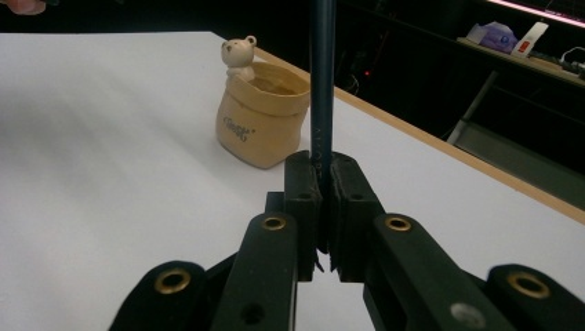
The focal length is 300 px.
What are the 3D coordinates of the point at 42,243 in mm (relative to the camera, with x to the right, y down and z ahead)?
(-149, 47, 177)

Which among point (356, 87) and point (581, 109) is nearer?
point (581, 109)

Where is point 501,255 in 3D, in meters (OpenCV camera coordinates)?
(0.185, 0.080, 0.262)

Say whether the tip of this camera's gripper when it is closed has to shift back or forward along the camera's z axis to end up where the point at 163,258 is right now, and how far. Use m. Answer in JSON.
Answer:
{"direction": "forward", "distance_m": 0.075}

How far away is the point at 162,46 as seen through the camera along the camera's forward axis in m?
0.485

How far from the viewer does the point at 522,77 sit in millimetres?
901

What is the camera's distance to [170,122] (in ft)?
1.031

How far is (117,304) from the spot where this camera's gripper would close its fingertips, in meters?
0.132

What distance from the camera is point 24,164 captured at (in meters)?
0.223

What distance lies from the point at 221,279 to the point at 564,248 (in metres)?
0.367

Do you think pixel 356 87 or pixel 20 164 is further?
pixel 356 87

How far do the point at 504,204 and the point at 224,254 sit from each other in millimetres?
312

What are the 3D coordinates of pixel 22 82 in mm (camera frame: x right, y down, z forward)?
(-281, -87, 311)

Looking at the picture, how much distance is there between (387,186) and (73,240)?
0.870ft

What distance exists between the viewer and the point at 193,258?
0.193 m

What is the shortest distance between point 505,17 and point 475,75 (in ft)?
0.879

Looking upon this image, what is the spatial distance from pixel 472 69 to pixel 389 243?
175.2 centimetres

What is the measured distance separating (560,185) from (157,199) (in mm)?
1759

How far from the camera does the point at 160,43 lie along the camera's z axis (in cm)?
49.2

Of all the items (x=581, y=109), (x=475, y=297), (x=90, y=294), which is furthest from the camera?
(x=581, y=109)

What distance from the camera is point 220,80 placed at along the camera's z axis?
1.403 feet

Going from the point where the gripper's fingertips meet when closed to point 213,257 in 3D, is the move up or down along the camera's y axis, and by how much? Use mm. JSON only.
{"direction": "down", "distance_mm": 54}

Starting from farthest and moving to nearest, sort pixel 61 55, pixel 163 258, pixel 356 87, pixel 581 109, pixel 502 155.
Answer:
pixel 356 87, pixel 502 155, pixel 581 109, pixel 61 55, pixel 163 258

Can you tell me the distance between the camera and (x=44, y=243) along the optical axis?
178 millimetres

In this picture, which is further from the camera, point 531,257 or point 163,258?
point 531,257

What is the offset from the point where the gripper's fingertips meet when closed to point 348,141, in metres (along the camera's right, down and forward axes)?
(0.061, -0.036, 0.256)

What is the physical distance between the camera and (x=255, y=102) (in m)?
0.247
